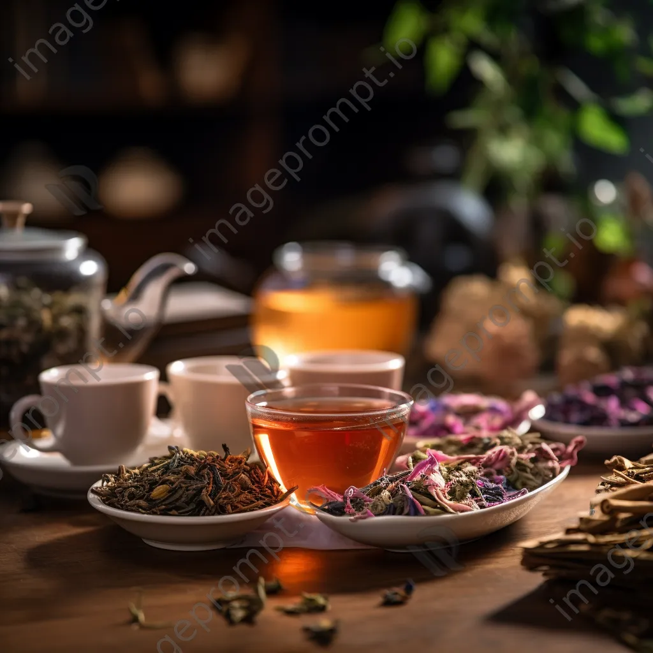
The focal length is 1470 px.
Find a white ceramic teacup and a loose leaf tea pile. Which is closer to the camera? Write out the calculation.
White ceramic teacup: pixel (90, 411), depth ≈ 84.5 cm
Loose leaf tea pile: pixel (458, 476), depth ≈ 76.4 cm
Compare the depths: 76.4 < 84.5
Answer: loose leaf tea pile
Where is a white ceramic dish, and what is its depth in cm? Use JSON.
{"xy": [437, 525], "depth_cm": 72.1}
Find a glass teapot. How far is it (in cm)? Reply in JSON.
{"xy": [337, 298], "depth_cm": 115.8}
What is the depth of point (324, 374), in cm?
91.0
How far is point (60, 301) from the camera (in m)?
0.994
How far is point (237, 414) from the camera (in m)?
0.869
